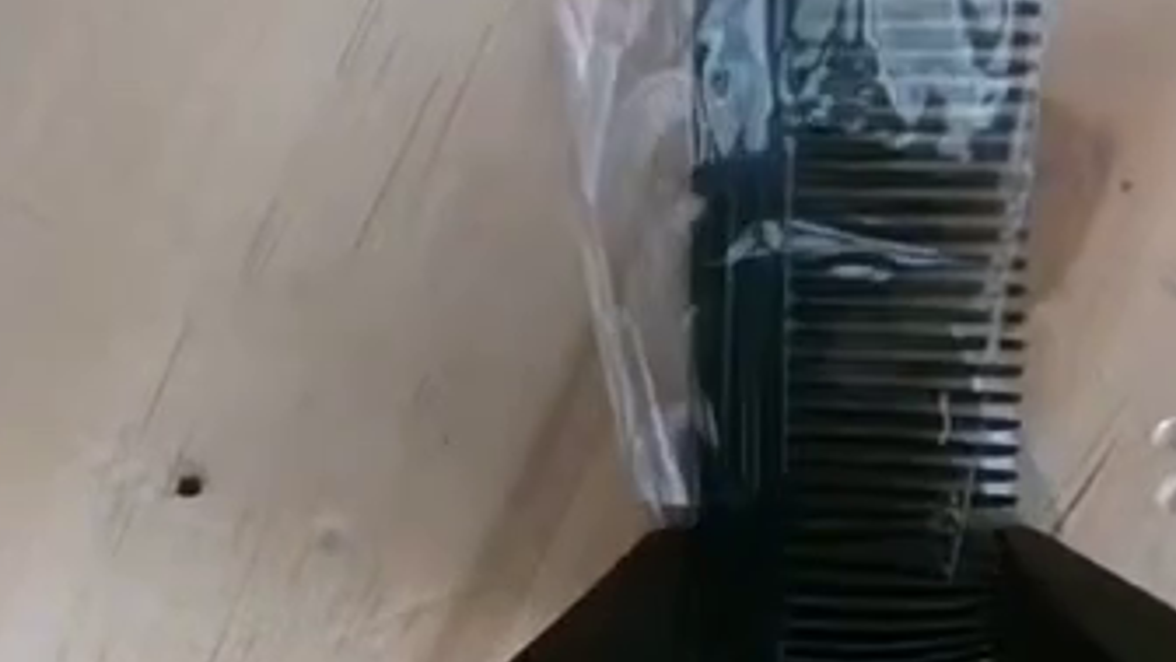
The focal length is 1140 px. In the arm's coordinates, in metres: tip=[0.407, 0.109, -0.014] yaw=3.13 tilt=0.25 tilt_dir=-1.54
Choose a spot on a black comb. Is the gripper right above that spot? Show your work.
Black comb: at (859, 446)
Spot straight below the gripper: (857, 568)
Error right in the image ≈ -0.001 m
Error up in the image ≈ 0.014 m
Image right, in the arm's axes = (cos(yaw), sin(yaw)) = (cos(3.13), sin(3.13)) = (-1.000, 0.012)
Image up, in the arm's axes = (-sin(yaw), cos(yaw)) = (-0.012, -1.000)
Move = error right · image right + error up · image up = -0.001 · (-1.000, 0.012) + 0.014 · (-0.012, -1.000) = (0.001, -0.014) m
New position = tip + move = (0.407, 0.109) + (0.001, -0.014) = (0.408, 0.095) m
Distance to move = √(0.001² + (-0.014)²) = 0.014 m
Lined up (within 0.02 m)? 0.014 < 0.02, so yes
